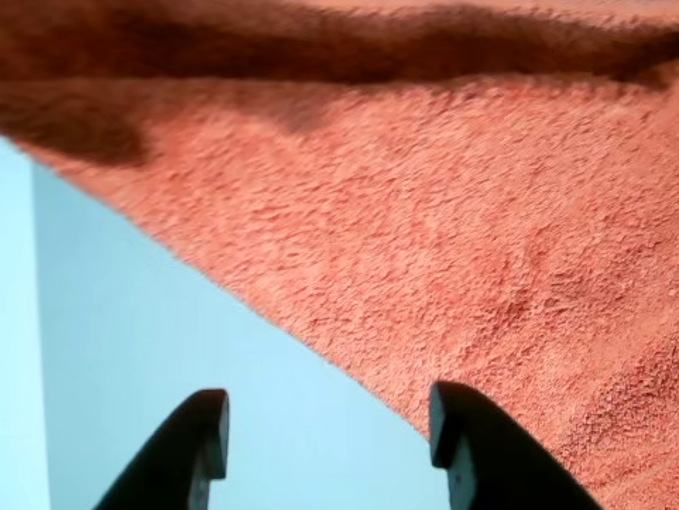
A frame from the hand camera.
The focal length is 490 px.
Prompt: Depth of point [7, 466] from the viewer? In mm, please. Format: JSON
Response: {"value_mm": 169}

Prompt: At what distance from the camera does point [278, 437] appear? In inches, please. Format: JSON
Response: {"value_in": 7.8}

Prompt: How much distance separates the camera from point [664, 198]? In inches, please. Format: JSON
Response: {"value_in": 6.6}

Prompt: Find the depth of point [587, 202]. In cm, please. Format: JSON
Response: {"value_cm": 15.7}

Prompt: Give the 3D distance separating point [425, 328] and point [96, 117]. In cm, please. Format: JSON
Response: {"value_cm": 11.4}

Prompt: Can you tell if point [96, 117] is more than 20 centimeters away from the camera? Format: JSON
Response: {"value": false}

